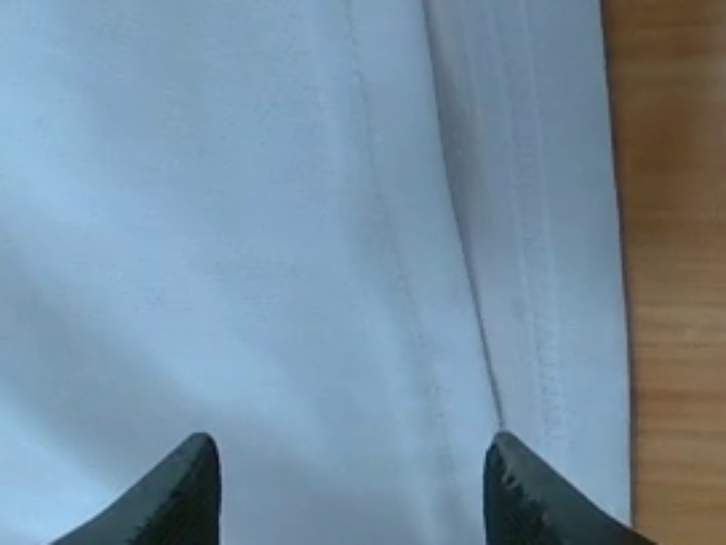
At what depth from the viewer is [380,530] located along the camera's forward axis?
21.9 centimetres

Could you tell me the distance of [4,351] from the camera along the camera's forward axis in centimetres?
20.8

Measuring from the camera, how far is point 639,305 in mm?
172

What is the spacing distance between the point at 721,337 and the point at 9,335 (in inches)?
5.30

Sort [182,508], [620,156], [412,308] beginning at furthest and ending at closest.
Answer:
[412,308] > [620,156] > [182,508]

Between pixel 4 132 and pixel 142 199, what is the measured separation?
26mm

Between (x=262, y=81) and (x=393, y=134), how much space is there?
0.022m

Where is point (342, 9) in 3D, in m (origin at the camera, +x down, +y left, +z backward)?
(-0.038, 0.003, -0.151)

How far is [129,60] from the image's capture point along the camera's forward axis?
0.537ft

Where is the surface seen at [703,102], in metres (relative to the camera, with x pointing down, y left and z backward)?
(-0.024, -0.049, -0.149)

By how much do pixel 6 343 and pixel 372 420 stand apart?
7.5cm

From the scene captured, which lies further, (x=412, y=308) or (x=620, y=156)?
(x=412, y=308)

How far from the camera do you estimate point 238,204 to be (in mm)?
176

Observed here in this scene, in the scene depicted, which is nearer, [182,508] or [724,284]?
[182,508]

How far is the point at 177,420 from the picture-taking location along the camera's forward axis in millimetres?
210

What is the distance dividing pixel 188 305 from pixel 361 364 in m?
0.034

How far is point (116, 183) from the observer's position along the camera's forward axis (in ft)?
0.586

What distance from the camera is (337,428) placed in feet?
0.663

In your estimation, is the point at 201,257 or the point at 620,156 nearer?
the point at 620,156

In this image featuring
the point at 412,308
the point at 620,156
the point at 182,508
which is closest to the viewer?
the point at 182,508

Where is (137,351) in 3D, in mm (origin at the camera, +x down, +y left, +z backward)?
(15, 44, -201)

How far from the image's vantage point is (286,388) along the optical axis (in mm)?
199
